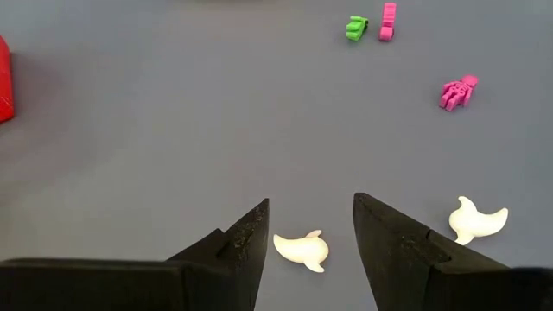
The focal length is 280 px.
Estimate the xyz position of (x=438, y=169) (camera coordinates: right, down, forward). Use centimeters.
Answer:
(10.4, 0.7, 18.2)

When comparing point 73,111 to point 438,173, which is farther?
point 73,111

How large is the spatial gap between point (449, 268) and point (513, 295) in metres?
0.016

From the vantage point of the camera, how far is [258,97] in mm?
232

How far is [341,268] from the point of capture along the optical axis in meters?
0.152

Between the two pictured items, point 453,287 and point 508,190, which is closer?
point 453,287

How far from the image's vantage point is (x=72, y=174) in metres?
0.201

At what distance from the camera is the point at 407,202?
17.1cm

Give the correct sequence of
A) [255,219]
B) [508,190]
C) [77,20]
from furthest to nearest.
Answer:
1. [77,20]
2. [508,190]
3. [255,219]

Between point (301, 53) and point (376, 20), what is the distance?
0.090 m

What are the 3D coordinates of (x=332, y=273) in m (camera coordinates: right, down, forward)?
(0.029, 0.062, 0.151)

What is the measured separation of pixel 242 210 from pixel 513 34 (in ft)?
0.947

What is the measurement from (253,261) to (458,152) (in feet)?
0.569

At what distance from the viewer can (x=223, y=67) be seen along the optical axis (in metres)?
0.256

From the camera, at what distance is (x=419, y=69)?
23.6cm

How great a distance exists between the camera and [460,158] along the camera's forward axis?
0.186 m

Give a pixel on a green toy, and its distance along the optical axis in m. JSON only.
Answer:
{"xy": [356, 28], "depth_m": 0.253}

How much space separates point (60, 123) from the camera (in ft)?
0.758

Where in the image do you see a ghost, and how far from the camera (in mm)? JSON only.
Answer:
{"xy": [301, 250], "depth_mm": 148}
